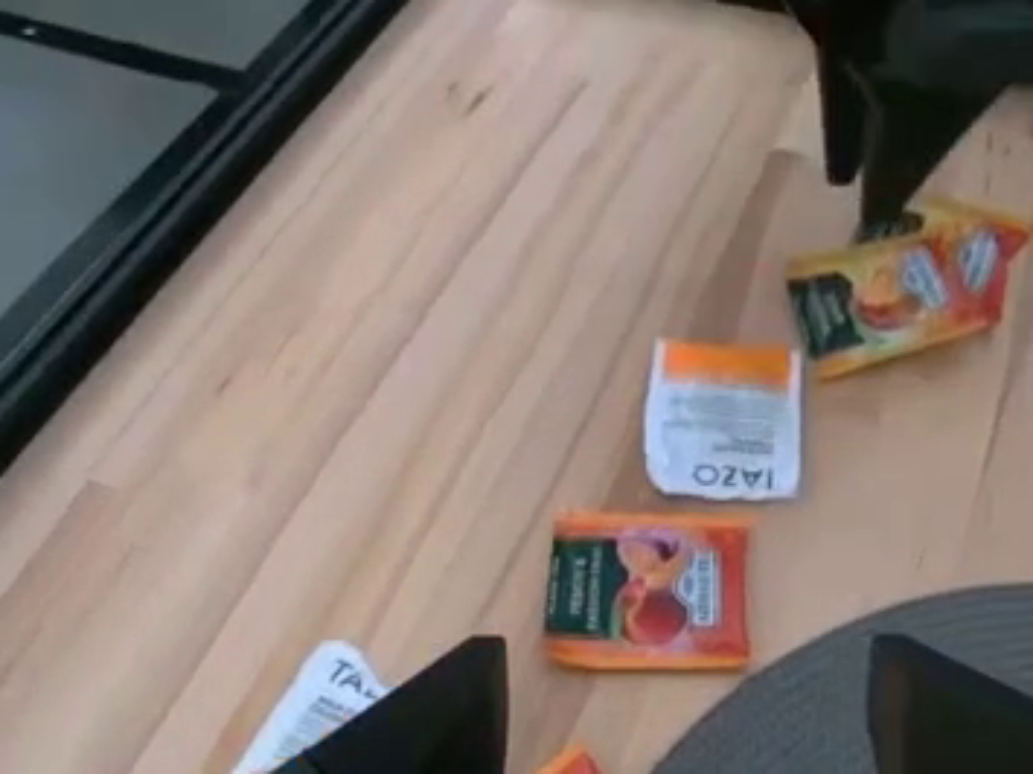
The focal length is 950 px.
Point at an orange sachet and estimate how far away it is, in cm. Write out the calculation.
Position in the image: (647, 571)
Opposite edges: (548, 590), (743, 590)
Apparent size = 743 - 548 = 195 px
True size ≈ 7.4 cm
Distance = focal length × true size / apparent size = 950 × 7.4 / 195 = 36.1 cm
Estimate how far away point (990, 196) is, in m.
0.46
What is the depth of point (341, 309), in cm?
44.3
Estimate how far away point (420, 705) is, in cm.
8.5
